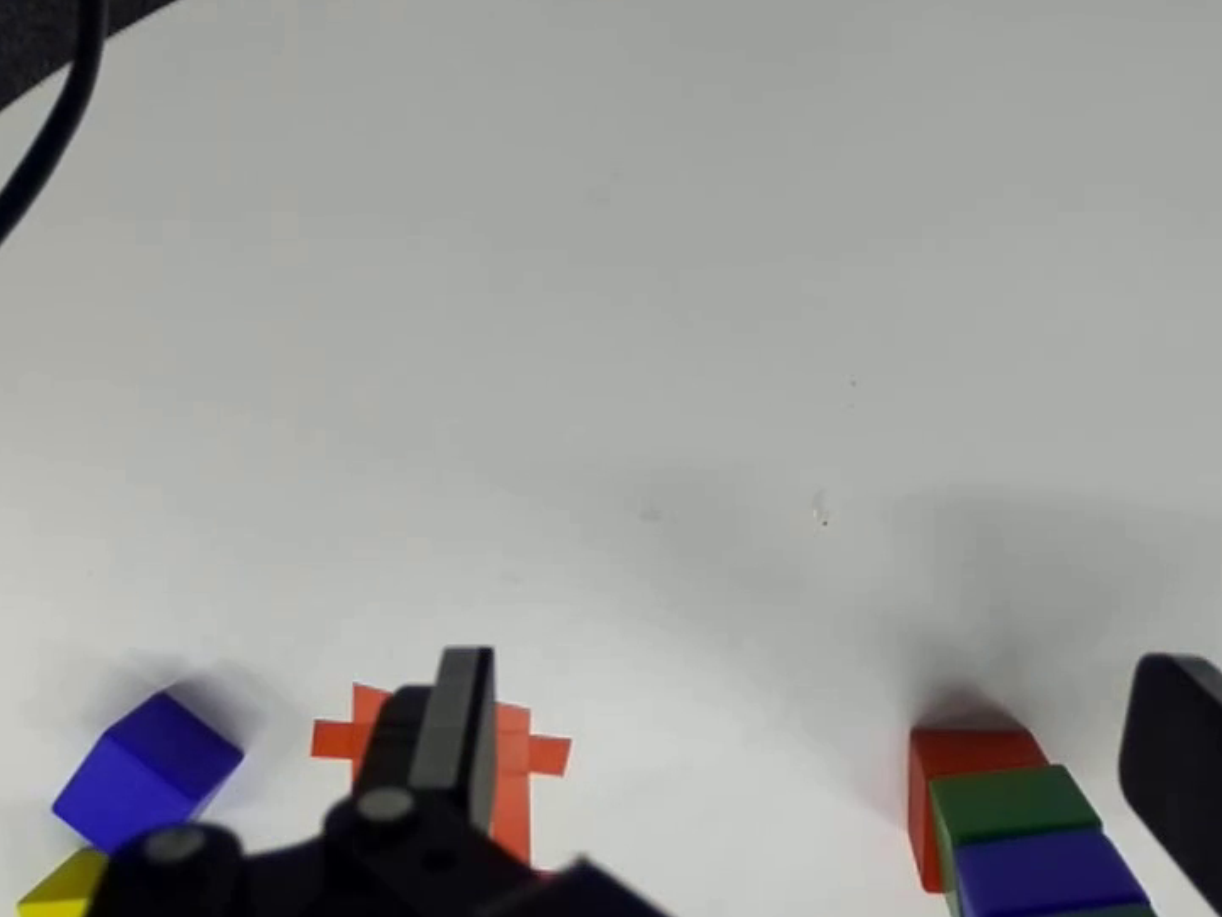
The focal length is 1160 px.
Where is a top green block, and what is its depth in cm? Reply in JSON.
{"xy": [1022, 802], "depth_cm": 40.9}
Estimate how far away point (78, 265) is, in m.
0.496
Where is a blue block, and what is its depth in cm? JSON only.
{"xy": [141, 785], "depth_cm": 49.4}
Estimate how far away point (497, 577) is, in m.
0.504
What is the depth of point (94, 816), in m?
0.501
